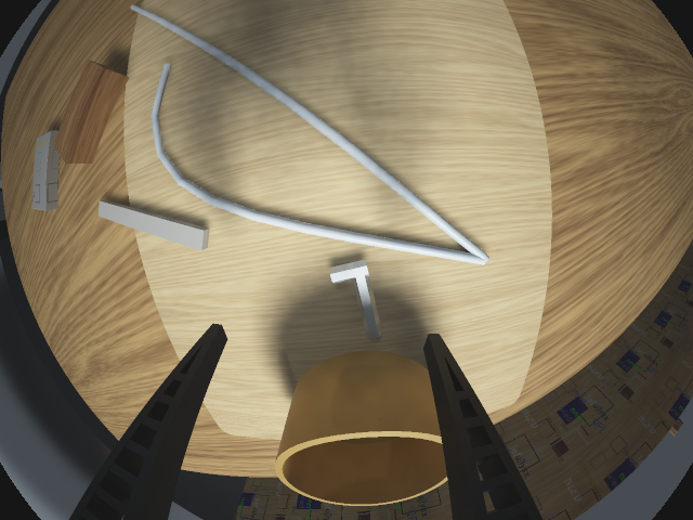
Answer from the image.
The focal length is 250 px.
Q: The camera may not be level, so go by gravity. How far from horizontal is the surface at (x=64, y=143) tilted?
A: 0°.
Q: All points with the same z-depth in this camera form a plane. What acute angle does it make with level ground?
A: 16°.
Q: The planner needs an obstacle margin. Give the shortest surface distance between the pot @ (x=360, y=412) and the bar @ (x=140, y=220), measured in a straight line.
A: 0.102 meters.
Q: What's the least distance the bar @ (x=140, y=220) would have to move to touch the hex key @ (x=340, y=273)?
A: 0.075 meters.
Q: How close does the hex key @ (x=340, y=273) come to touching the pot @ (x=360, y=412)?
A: 0.013 meters.
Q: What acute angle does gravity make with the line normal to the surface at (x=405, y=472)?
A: 90°.
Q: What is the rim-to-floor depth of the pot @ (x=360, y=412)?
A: 0.060 meters.
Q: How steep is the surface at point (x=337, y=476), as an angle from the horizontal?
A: 90°.
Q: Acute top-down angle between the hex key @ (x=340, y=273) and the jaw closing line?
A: 75°.
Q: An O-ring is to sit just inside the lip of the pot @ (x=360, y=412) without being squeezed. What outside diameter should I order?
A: 0.101 meters.
